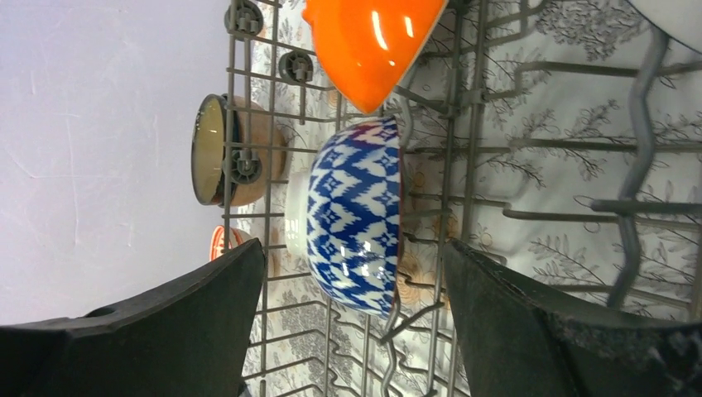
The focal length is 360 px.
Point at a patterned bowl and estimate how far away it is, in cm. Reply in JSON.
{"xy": [342, 202], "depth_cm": 16.2}
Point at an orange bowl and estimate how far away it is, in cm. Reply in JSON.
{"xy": [372, 33], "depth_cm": 16.0}
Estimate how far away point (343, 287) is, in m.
0.173
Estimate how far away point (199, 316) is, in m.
0.088
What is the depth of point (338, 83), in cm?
20.3
